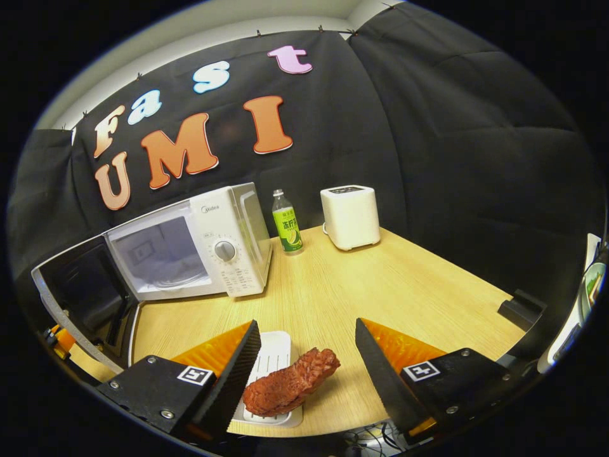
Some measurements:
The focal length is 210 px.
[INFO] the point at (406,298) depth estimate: 28 cm
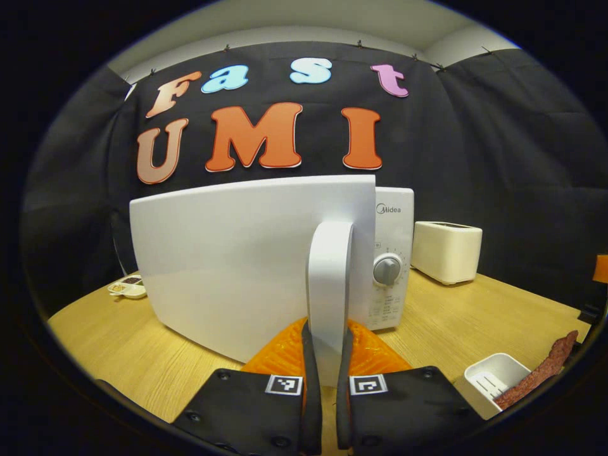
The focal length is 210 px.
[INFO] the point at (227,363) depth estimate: 20 cm
